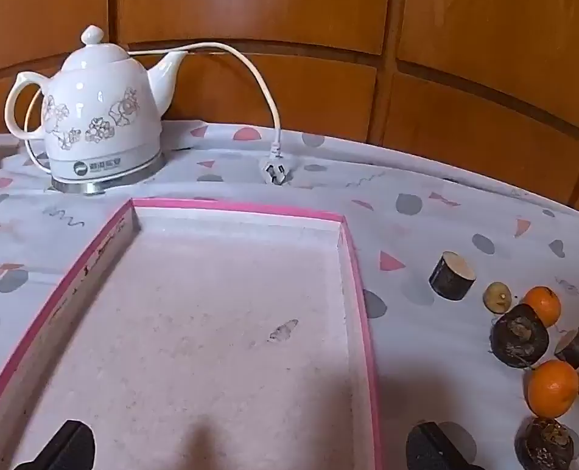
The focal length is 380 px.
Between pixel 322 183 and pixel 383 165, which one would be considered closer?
pixel 322 183

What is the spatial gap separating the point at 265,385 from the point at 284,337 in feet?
0.129

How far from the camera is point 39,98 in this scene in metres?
0.479

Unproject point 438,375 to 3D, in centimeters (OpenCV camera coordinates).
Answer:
(10.0, 8.7, 21.8)

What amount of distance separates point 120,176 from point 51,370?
0.913ft

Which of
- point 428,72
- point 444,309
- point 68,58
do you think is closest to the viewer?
point 444,309

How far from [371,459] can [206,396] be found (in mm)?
94

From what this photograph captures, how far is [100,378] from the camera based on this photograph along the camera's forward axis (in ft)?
0.591

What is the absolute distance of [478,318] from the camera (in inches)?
11.00

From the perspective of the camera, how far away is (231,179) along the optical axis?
431 mm

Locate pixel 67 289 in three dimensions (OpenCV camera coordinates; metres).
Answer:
(-0.144, 0.031, 0.212)

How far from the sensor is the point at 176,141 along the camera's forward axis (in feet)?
1.668

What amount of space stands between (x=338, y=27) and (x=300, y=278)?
0.366 meters

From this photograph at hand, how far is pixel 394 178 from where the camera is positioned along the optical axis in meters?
0.487

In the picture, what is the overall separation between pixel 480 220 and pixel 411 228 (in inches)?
4.28

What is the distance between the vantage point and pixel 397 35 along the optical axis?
0.451m

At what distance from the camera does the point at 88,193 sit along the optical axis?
0.395 meters

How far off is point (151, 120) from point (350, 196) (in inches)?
9.68

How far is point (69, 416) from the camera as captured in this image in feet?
0.508

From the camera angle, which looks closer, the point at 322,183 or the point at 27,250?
the point at 27,250

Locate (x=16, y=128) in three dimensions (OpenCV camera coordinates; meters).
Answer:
(-0.337, -0.158, 0.372)

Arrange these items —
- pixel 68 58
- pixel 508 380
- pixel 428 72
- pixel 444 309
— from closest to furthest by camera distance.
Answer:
pixel 508 380 < pixel 444 309 < pixel 68 58 < pixel 428 72

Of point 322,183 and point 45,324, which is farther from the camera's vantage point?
point 322,183
